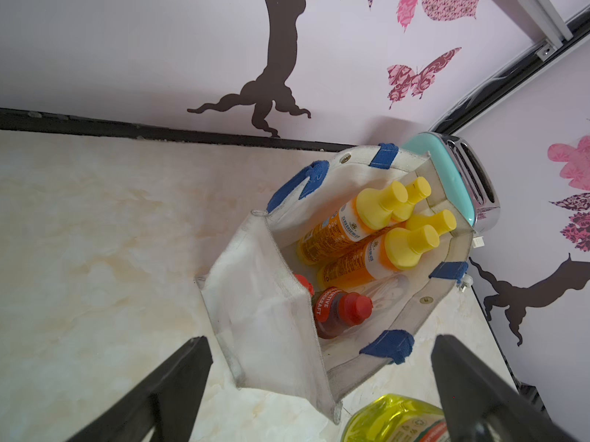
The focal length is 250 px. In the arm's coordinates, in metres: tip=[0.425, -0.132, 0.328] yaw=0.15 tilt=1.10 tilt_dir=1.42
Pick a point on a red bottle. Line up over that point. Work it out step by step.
Red bottle: at (330, 310)
Where the gripper would land: (202, 367)
Offset right in the image ≈ 0.096 m
Offset up in the image ≈ 0.049 m
Image right, in the arm's axes = (cos(yaw), sin(yaw)) = (cos(0.15), sin(0.15)) = (0.989, 0.149)
Image up, in the arm's axes = (-sin(yaw), cos(yaw)) = (-0.149, 0.989)
Move = offset right * image right + offset up * image up = 0.096 * (0.989, 0.149) + 0.049 * (-0.149, 0.989) = (0.088, 0.063) m
Goal = tip + move = (0.425, -0.132) + (0.088, 0.063) = (0.513, -0.069) m
Length of the move = sqrt(0.088^2 + 0.063^2) = 0.108 m
Already lined up (within 0.02 m)? 0.108 >= 0.02, so no
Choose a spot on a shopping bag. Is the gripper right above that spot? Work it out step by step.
Shopping bag: at (265, 305)
Where the gripper would land: (202, 367)
Offset right in the image ≈ 0.021 m
Offset up in the image ≈ 0.043 m
Image right, in the arm's axes = (cos(yaw), sin(yaw)) = (cos(0.15), sin(0.15)) = (0.989, 0.149)
Image up, in the arm's axes = (-sin(yaw), cos(yaw)) = (-0.149, 0.989)
Move = offset right * image right + offset up * image up = 0.021 * (0.989, 0.149) + 0.043 * (-0.149, 0.989) = (0.014, 0.046) m
Goal = tip + move = (0.425, -0.132) + (0.014, 0.046) = (0.439, -0.086) m
Length of the move = sqrt(0.014^2 + 0.046^2) = 0.048 m
Lined up (within 0.02 m)? 0.048 >= 0.02, so no
